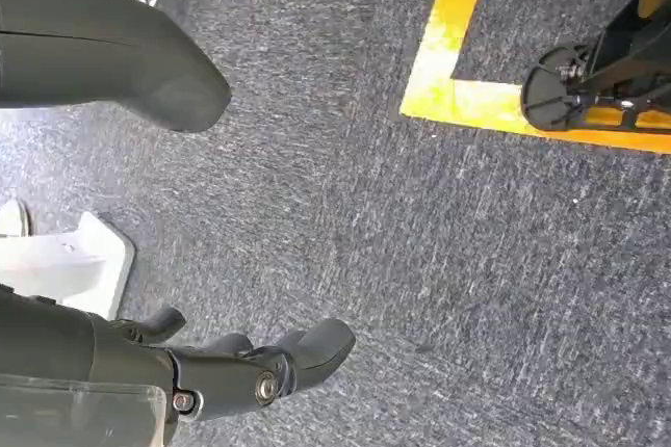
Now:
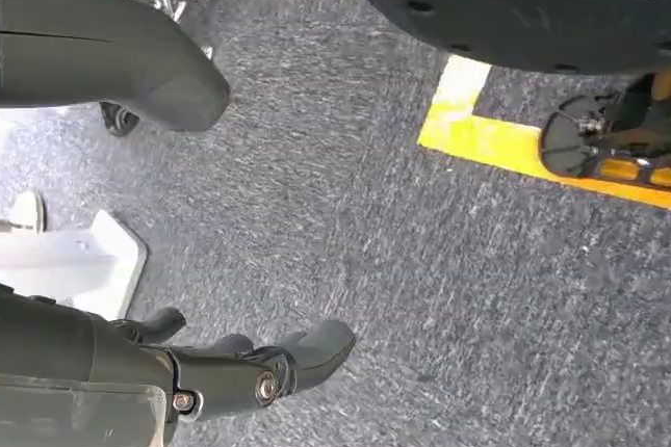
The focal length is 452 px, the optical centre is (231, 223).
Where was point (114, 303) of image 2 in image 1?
[105, 302]
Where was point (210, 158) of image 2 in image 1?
[193, 149]
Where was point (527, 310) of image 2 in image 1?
[522, 269]
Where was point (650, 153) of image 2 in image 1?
[634, 91]
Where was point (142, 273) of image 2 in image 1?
[130, 272]
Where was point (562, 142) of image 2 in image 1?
[544, 96]
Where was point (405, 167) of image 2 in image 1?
[389, 138]
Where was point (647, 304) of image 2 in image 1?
[641, 250]
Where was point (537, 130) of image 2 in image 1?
[518, 87]
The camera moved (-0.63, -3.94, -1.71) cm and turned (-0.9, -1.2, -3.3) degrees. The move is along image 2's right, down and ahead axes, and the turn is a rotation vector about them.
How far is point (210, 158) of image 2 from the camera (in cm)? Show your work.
Match in image 1: (193, 149)
Lens distortion: small
Corrected for the turn = (193, 149) rotated by (0.9, 1.2, 3.3) degrees = (207, 140)
Parallax in y = 140 - 158 = -18 px
Pixels from centre = 140 - 223 = -83 px
Depth = (focal length * move down - pixels from centre * move ahead) / parallax = (452 * (-3.94) - (-83) * (-1.71)) / (-18) = (-1780.88 - 141.93) / (-18) = -1922.81 / (-18) = 106.8 cm
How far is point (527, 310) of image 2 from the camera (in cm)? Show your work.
Match in image 1: (522, 269)
Lens distortion: small
Corrected for the turn = (522, 269) rotated by (0.9, 1.2, 3.3) degrees = (532, 280)
Parallax in y = 280 - 310 = -30 px
Pixels from centre = 280 - 223 = 57 px
Depth = (focal length * move down - pixels from centre * move ahead) / parallax = (452 * (-3.94) - 57 * (-1.71)) / (-30) = (-1780.88 - (-97.47)) / (-30) = -1683.41 / (-30) = 56.1 cm
